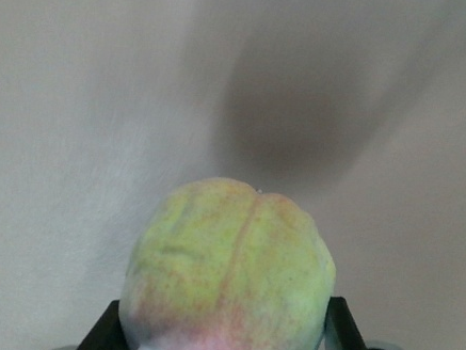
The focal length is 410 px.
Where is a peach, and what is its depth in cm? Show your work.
Pixel: (229, 280)
Edges: (130, 261), (322, 325)
Apparent span = √((322 - 130)² + (325 - 261)²) = 202 px
Actual span ≈ 6.6 cm
Depth = focal length × actual span / apparent span = 410 × 6.6 / 202 = 13.4 cm
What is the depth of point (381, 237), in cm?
24.8
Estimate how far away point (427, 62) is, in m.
0.203
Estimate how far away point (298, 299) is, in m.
0.127
